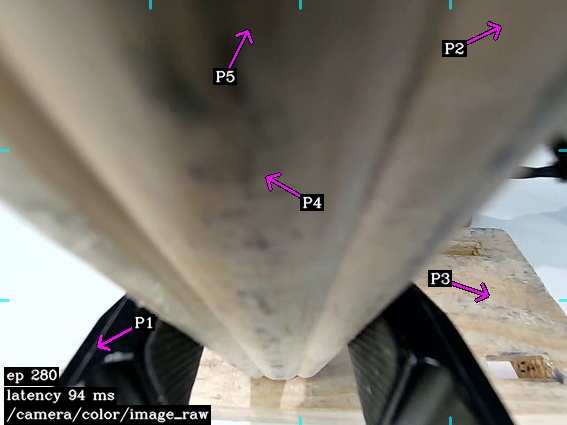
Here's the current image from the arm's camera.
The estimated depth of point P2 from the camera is 3.2 cm.
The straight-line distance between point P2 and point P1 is 8.6 cm.
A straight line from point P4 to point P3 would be 14.3 cm long.
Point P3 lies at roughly 13.0 cm from the camera.
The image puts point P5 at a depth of 3.1 cm.
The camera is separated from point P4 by 3.8 cm.
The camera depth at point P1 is 5.7 cm.
